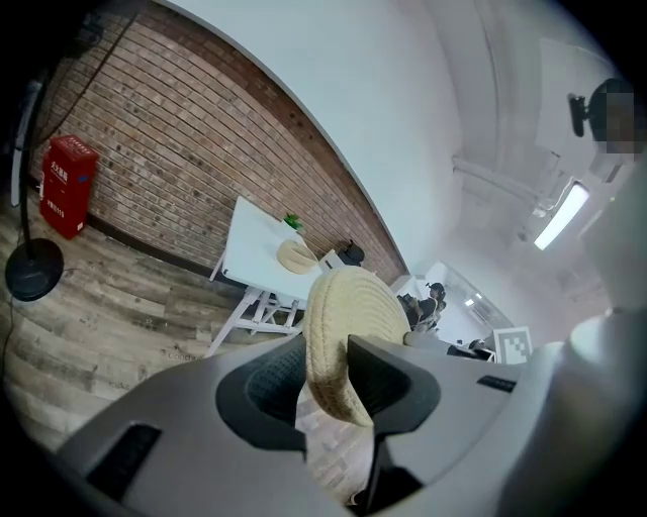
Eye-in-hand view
Q1. How far is point 417,135 from where the picture was taken?
Options: 106.4 cm | 175.3 cm
A1. 106.4 cm

Q2. Which one is more distant from the lens: point 391,368 or point 223,232?
Options: point 223,232 | point 391,368
A2. point 223,232

Q3. camera to point 429,206 distance pls
Options: 181.9 cm | 338.6 cm
A3. 181.9 cm

Q4. Order point 305,368 and point 335,123 by distance to the camera: which is closest?
Options: point 305,368 | point 335,123
A4. point 305,368

